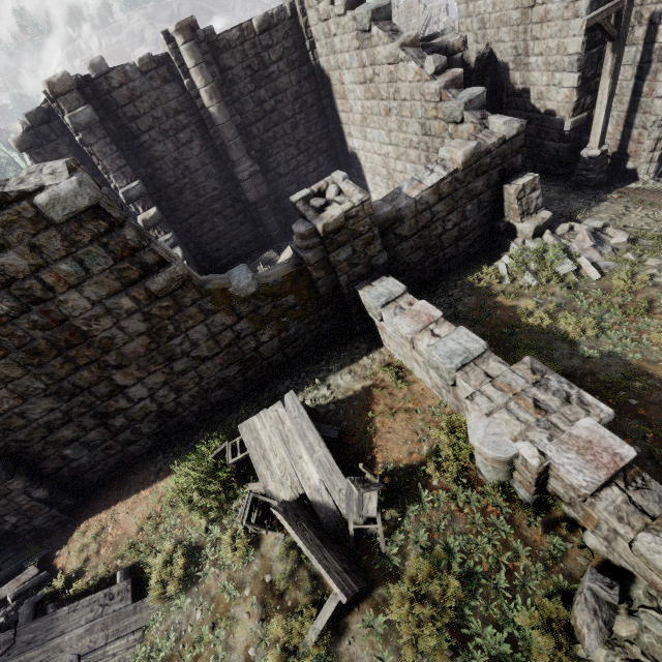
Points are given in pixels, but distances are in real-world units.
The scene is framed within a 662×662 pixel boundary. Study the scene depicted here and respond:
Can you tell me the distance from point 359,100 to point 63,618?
16.0 meters

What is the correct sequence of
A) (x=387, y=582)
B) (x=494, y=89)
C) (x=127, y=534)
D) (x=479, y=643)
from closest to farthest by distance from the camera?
(x=479, y=643) → (x=387, y=582) → (x=127, y=534) → (x=494, y=89)

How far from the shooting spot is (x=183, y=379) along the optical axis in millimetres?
7824

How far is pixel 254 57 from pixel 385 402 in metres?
13.8

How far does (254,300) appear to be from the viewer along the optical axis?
7566mm

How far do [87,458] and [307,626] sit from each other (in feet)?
20.8

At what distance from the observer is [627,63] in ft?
31.3

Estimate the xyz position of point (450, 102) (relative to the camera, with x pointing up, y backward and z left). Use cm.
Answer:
(602, -874, -316)

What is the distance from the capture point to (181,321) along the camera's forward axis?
23.2ft

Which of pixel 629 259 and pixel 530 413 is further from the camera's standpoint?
pixel 629 259

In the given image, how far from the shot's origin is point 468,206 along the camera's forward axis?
880 cm

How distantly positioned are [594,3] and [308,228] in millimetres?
10129

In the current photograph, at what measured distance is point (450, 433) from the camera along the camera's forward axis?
5.99 m

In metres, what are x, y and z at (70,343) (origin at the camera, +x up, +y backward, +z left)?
(-0.25, -6.33, 4.98)

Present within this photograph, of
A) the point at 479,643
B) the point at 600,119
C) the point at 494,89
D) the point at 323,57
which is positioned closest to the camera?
the point at 479,643

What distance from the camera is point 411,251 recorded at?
8.80 meters

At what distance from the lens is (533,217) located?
8.97 m

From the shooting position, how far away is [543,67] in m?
10.8

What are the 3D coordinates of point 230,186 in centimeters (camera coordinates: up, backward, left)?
(639, -1466, 447)

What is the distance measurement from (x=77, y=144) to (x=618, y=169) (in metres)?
18.7

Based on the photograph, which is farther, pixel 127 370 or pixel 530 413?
pixel 127 370

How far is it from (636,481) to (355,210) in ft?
20.4
